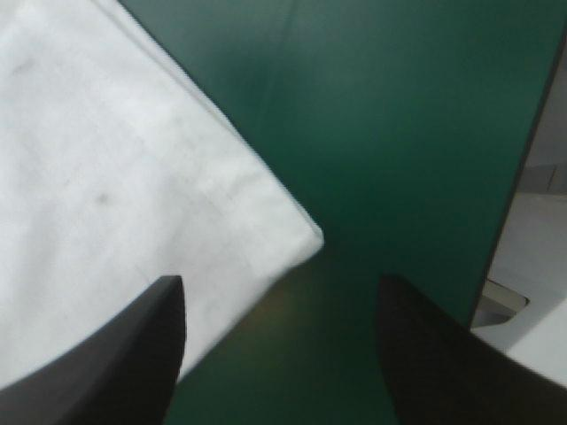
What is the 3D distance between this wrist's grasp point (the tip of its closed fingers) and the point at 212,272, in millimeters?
53

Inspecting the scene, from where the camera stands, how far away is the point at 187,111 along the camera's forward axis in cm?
15.3

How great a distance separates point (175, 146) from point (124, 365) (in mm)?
91

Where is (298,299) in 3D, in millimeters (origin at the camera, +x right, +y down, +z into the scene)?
(7, 43, 171)

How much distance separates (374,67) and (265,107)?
40 millimetres

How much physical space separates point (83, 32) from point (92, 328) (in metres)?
0.11

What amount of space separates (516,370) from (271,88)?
0.11m

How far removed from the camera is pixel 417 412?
91mm

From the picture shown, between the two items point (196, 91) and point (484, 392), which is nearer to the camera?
point (484, 392)

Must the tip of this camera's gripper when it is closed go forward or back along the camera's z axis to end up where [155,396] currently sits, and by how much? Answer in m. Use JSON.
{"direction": "back", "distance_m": 0.024}

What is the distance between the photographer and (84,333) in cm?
17.1

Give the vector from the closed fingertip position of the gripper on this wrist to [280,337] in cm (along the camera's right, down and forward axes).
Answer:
(-0.1, 2.7, 5.5)

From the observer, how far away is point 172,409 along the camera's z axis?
0.18 metres

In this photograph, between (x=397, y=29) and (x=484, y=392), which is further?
(x=397, y=29)

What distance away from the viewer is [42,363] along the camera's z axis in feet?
0.57

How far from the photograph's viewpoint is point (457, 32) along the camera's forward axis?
0.15 meters

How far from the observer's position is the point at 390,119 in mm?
155

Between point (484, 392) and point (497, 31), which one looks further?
point (497, 31)

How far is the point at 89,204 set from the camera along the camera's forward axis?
15.7 centimetres

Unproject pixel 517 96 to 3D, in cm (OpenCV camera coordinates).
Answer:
(8.2, -3.3, 15.3)

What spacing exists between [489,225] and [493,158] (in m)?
0.03

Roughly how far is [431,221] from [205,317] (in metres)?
0.09

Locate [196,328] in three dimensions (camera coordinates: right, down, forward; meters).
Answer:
(-0.032, 0.054, 0.170)

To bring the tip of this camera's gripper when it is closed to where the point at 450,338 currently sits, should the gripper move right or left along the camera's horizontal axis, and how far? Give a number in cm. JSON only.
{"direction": "right", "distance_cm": 3.1}

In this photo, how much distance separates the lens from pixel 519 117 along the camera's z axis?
155mm
